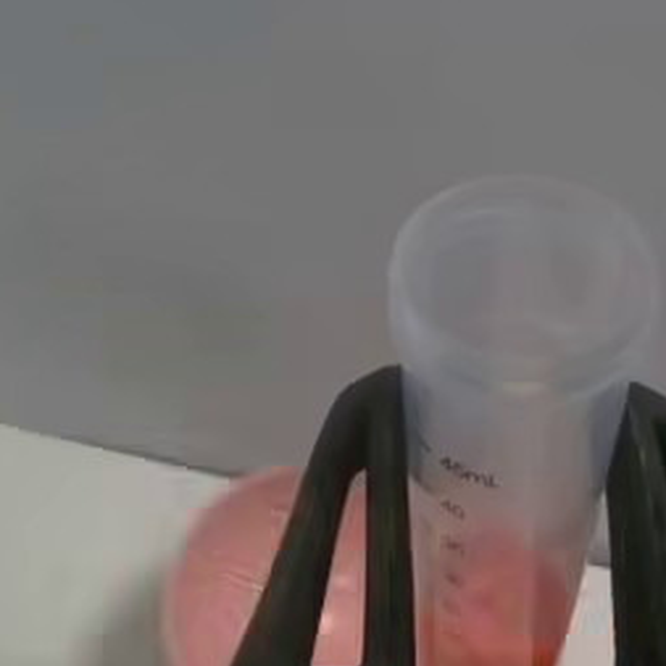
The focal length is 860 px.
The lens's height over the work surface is 33.5cm.
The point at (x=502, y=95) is 22.6cm above the work surface.
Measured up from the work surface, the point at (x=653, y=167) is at 21.9cm.
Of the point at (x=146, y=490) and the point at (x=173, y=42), the point at (x=173, y=42) is higher.
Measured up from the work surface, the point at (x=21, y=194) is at 13.0cm.
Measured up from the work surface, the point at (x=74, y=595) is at 0.0cm.
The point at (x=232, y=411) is 4.5cm above the work surface.
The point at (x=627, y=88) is 24.2cm above the work surface.
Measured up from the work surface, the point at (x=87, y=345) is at 6.3cm.
